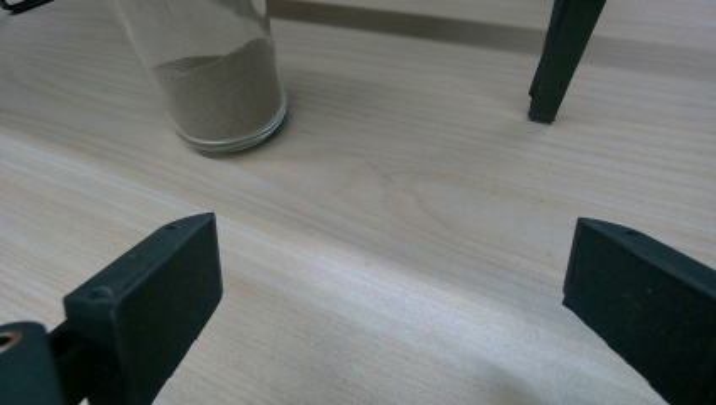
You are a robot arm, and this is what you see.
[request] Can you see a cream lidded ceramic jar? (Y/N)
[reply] N
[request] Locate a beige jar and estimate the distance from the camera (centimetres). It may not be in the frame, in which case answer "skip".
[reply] (215, 76), 22.2 cm
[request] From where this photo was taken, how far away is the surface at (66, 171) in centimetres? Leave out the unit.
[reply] 25.9
